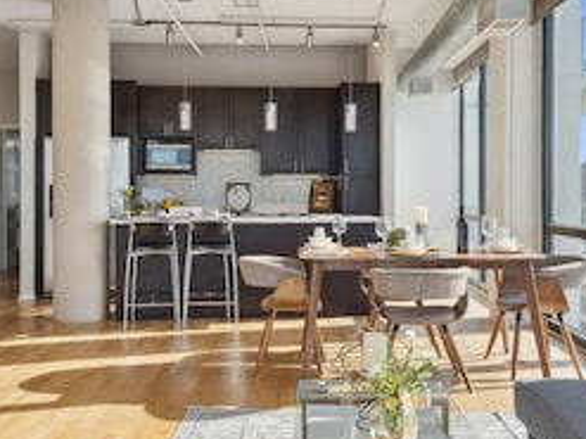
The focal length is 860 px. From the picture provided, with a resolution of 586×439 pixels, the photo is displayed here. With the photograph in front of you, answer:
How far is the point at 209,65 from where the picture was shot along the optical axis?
1124cm

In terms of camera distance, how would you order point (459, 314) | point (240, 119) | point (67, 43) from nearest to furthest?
point (459, 314) < point (67, 43) < point (240, 119)

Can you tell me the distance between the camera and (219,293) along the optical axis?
27.8 feet

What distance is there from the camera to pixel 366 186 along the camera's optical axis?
10.7 metres

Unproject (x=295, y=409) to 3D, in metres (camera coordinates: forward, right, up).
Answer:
(4.72, 0.01, -1.05)

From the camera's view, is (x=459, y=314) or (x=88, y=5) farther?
(x=88, y=5)

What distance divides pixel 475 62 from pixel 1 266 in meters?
7.69

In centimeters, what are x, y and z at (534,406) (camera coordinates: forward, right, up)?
(343, 97, -75)

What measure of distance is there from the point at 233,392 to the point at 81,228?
3503 mm

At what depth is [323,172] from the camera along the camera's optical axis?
1090cm

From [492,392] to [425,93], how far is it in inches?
229

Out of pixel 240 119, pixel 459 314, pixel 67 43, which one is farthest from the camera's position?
pixel 240 119

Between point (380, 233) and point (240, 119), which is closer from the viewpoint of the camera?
point (380, 233)

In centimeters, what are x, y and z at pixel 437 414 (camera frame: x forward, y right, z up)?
(319, 54, -73)

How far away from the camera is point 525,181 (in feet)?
25.5

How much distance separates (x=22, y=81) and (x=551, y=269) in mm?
6726

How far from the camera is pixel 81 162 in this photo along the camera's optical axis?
816 cm

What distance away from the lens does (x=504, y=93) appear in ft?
25.9

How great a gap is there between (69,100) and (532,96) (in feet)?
14.0

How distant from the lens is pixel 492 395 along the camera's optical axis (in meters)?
5.16

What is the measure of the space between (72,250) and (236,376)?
121 inches

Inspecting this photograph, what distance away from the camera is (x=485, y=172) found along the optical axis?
33.2 ft
